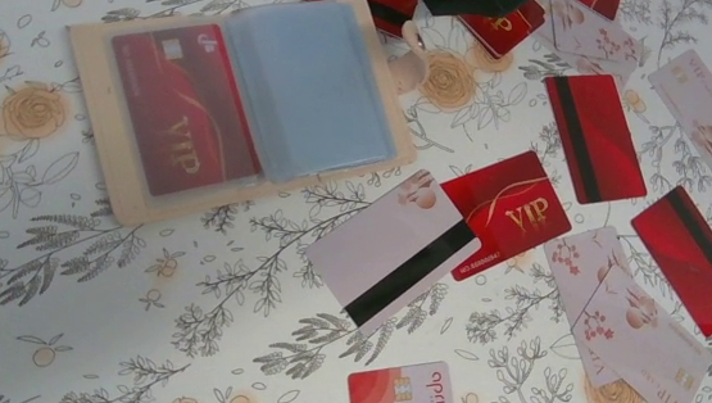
Is the tan card holder at column 95, row 125 nearer to the camera than the point at column 395, row 163, or the other way round?
1: the tan card holder at column 95, row 125
2: the point at column 395, row 163
1: the tan card holder at column 95, row 125
Is the red VIP card at column 181, row 107 nearer to the camera than the point at column 704, row 137, or the other way round?
1: the red VIP card at column 181, row 107
2: the point at column 704, row 137
1: the red VIP card at column 181, row 107
Is the point at column 621, row 96 nearer to the camera than the point at column 390, row 393, or the other way round?
1: the point at column 390, row 393
2: the point at column 621, row 96
1: the point at column 390, row 393
Is the point at column 461, row 114 nearer to the camera than the point at column 299, row 164, or the other way round?
1: the point at column 299, row 164
2: the point at column 461, row 114
1: the point at column 299, row 164
what depth is the point at column 264, row 67 at
1: 0.30 m
2: 0.14 m
1: 0.30 m
Tell me how far it is between the tan card holder at column 95, row 125 and the red VIP card at column 181, row 107.
1: 0.08 m
2: 0.15 m
3: 0.04 m
4: 0.29 m
3: 0.04 m
